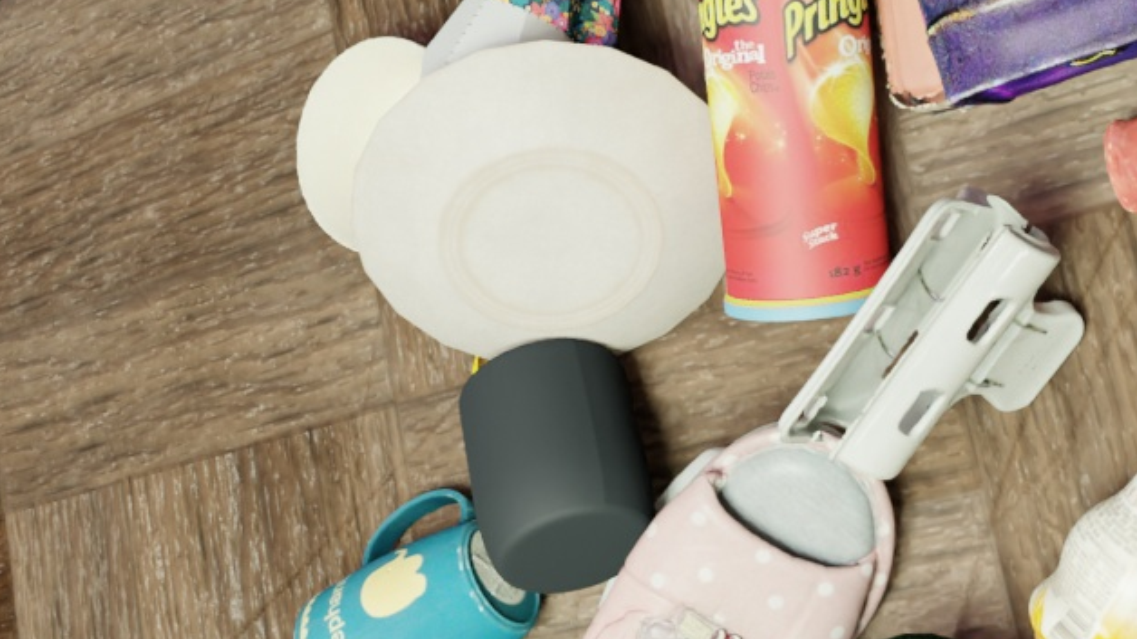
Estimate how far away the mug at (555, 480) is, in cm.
81.9
